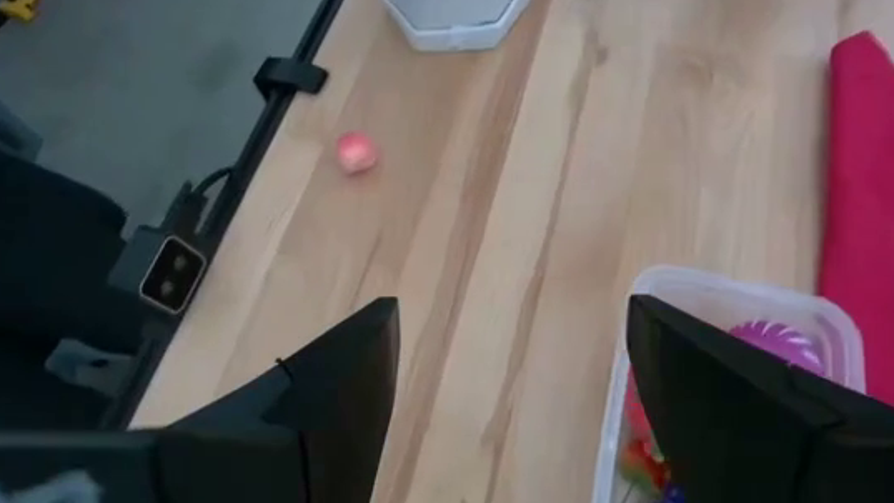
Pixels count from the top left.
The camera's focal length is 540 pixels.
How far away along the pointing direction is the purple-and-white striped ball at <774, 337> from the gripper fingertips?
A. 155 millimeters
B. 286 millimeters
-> A.
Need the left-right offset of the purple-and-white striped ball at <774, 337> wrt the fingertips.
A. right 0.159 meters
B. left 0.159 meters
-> A.
